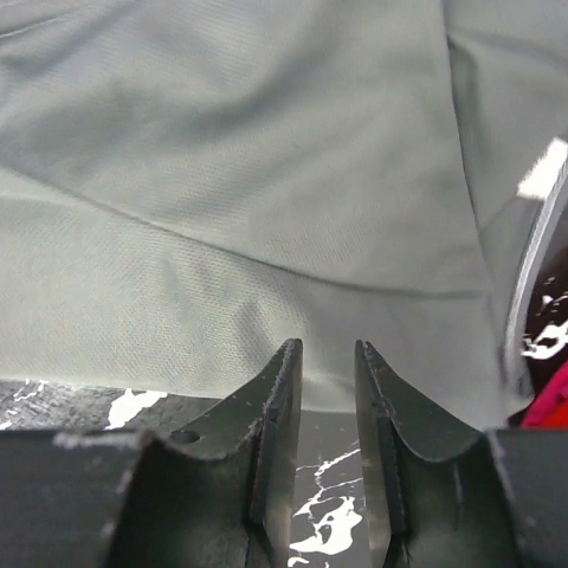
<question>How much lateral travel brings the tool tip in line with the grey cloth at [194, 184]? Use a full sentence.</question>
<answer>With respect to the gripper tips, the lateral displacement of the grey cloth at [194, 184] is 5 centimeters to the left.</answer>
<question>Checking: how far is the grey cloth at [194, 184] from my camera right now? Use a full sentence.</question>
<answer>Seen from the camera, the grey cloth at [194, 184] lies at a depth of 17 centimeters.</answer>
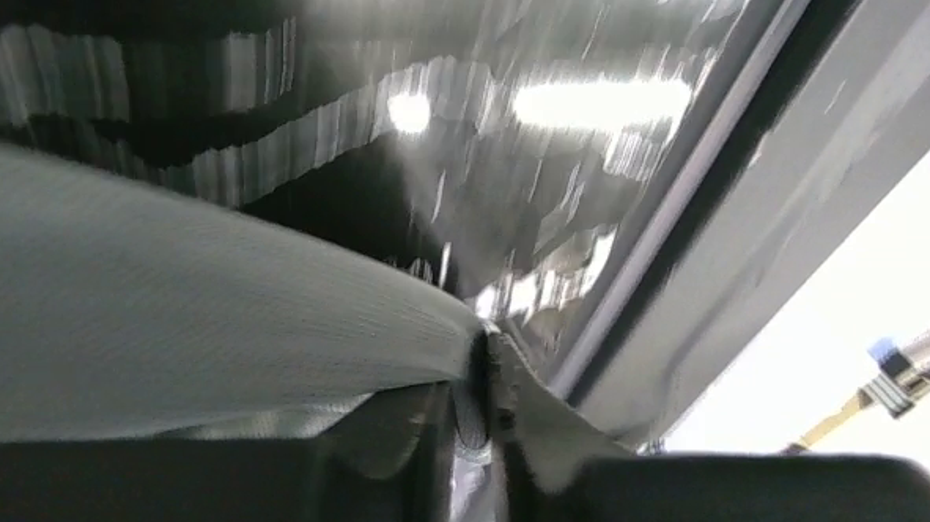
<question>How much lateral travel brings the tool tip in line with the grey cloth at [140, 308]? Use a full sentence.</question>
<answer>With respect to the gripper tips, the lateral displacement of the grey cloth at [140, 308] is 5 centimeters to the left.</answer>
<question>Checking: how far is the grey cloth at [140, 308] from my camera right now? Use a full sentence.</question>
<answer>Seen from the camera, the grey cloth at [140, 308] lies at a depth of 10 centimeters.</answer>
